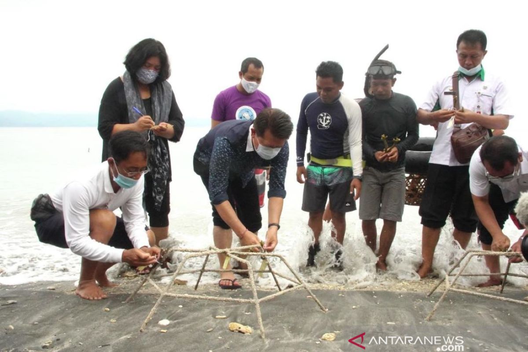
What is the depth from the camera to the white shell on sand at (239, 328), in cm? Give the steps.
Edges: (228, 325), (253, 330)
True size parallel to the image plane ≈ 13.9 cm
Apparent size = sqrt((253 - 228)^2 + (330 - 325)^2) = 25 px
Focal length ≈ 540 px
Depth = focal length * true size / apparent size = 540 * 13.9 / 25 = 300.2 cm
